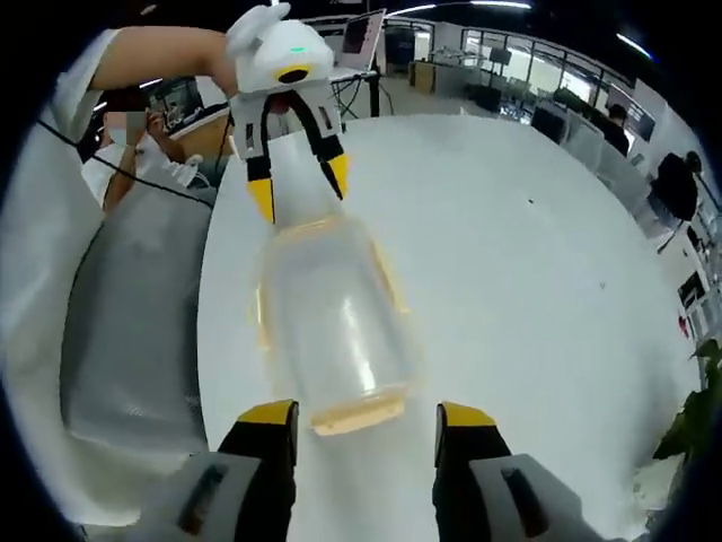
<question>What's the depth to pixel (403,194), in cm?</question>
<answer>35.7 centimeters</answer>
<question>Range to pixel (386,478), in cm?</question>
<answer>16.3 centimeters</answer>
<question>Which sits in front relative to the camera, pixel (485,206) or pixel (406,302)?</question>
<answer>pixel (406,302)</answer>
<question>Pixel (485,250) — depth, in cm?</question>
<answer>29.0 centimeters</answer>
<question>From the camera's point of view, which is nearer: pixel (325,251) or pixel (301,168)?</question>
<answer>pixel (325,251)</answer>
<question>What's the length of the vector from pixel (406,302) to pixel (325,251), in cm?</question>
<answer>12.3 centimeters</answer>
<question>Please estimate how far pixel (301,168) lies from pixel (403,194). [cm]</question>
<answer>21.9 centimeters</answer>
